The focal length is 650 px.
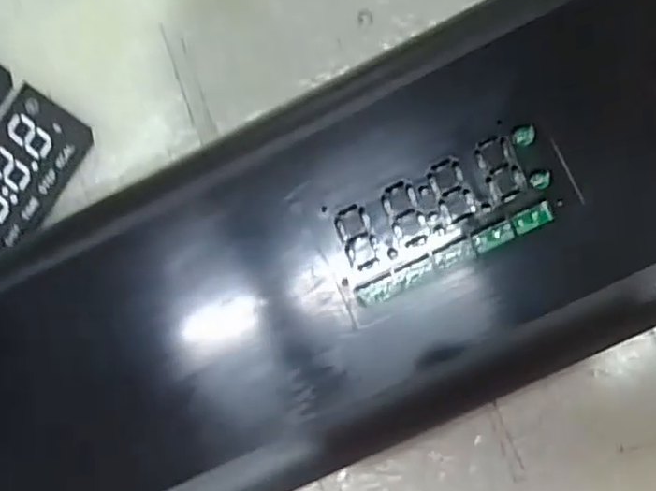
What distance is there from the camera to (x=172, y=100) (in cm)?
32.4

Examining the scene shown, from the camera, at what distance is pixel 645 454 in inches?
10.15

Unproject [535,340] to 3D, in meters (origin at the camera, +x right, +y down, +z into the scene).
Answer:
(0.077, 0.036, 0.234)

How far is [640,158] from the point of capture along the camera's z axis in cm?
28.8

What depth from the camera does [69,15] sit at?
344mm

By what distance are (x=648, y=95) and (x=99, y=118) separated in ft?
0.827

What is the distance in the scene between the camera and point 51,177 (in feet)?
1.077

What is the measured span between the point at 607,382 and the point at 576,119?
0.118 metres

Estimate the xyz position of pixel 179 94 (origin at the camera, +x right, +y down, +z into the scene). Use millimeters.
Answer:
(-70, -69, 324)

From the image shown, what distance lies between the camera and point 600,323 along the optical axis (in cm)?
23.0

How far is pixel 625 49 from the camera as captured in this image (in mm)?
283

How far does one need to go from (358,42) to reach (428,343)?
0.152 metres

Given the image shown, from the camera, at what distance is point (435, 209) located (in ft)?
0.797

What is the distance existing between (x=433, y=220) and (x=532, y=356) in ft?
0.207

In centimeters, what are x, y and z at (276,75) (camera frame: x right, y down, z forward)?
(-2.3, -7.7, 31.8)

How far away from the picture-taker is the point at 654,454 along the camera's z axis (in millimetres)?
257
